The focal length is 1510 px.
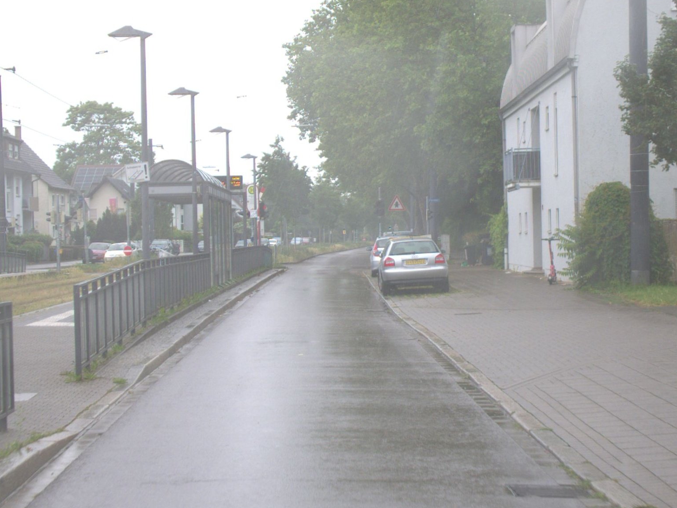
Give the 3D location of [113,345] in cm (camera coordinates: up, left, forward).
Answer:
(-103, 256, 1724)

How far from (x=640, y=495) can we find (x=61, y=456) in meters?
3.81

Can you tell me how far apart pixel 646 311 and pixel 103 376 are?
43.0ft

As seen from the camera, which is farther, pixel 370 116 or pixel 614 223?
pixel 370 116

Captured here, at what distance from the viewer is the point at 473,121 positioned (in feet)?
203

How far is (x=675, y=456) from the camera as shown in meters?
10.4

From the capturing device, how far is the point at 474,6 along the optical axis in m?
61.9

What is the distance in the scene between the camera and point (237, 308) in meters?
30.2

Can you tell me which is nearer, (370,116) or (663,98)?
(663,98)

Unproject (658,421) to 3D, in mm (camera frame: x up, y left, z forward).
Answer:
(-1345, -2590, 12268)

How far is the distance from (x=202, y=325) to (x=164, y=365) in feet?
21.0

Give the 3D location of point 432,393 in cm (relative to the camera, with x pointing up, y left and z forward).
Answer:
(-135, -92, 1479)

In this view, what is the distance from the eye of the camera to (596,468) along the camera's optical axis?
10.2 m

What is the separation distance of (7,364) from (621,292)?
22.1m

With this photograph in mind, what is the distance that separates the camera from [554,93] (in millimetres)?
44943

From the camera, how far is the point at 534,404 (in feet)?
45.1

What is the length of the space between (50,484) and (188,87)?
80.5ft

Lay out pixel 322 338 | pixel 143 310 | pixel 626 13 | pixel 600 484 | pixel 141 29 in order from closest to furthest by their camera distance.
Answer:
1. pixel 600 484
2. pixel 143 310
3. pixel 322 338
4. pixel 141 29
5. pixel 626 13

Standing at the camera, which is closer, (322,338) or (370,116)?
(322,338)

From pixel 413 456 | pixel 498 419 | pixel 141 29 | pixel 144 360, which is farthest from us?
pixel 141 29

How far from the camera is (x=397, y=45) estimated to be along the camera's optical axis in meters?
58.8

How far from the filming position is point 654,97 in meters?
30.3

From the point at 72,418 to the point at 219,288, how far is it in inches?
815
